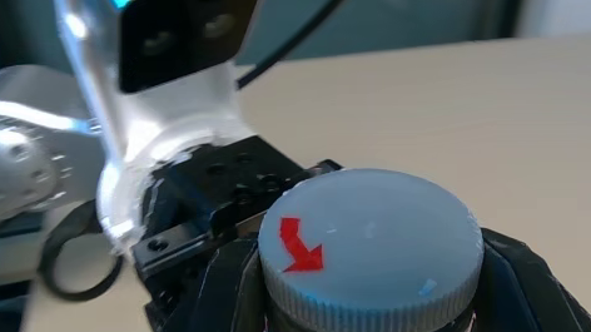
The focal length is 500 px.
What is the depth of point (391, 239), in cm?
10.9
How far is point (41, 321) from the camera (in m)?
0.376
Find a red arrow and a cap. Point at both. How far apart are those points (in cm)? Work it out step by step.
Red arrow: pixel (307, 261), depth: about 10.6 cm
Cap: pixel (371, 254), depth: about 10.6 cm
Gap across the image: about 1.4 cm
Depth gap = 10.6 - 10.6 = 0.0 cm
Total distance = sqrt(gap across the image^2 + depth gap^2) = sqrt(1.4^2 + 0.0^2) = 1.4 cm
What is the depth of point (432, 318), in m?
0.100
